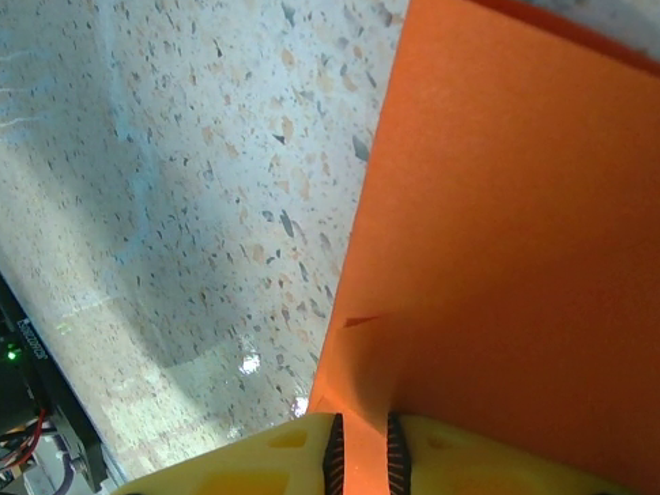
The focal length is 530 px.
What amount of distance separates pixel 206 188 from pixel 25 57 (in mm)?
120

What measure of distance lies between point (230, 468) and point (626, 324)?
0.169ft

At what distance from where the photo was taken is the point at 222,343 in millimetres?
143

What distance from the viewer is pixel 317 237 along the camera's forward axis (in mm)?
94

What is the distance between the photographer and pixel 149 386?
215 mm

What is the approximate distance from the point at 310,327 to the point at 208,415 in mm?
84

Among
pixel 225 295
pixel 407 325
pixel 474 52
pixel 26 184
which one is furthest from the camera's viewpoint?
pixel 26 184

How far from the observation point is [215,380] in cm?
15.6

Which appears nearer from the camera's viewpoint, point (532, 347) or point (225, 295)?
point (532, 347)

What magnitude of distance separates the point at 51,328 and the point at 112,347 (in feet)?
0.456

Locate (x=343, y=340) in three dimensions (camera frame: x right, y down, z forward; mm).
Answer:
(2, 16, 89)

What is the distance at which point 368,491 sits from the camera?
101 millimetres

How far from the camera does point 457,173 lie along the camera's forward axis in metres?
0.061

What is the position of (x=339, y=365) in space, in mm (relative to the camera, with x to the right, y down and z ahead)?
(2, 20, 93)

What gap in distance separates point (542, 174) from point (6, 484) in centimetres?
45.6

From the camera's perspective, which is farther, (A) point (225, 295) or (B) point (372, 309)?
(A) point (225, 295)

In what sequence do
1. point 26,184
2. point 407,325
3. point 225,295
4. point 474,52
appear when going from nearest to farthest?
point 474,52
point 407,325
point 225,295
point 26,184

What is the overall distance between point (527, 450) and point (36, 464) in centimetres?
45.7

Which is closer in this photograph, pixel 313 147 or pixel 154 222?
pixel 313 147

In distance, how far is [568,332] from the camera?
0.190 feet

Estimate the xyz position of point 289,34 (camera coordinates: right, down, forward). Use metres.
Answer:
(-0.006, -0.033, 0.082)

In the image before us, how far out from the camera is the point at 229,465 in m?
0.071

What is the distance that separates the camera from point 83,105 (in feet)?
0.533
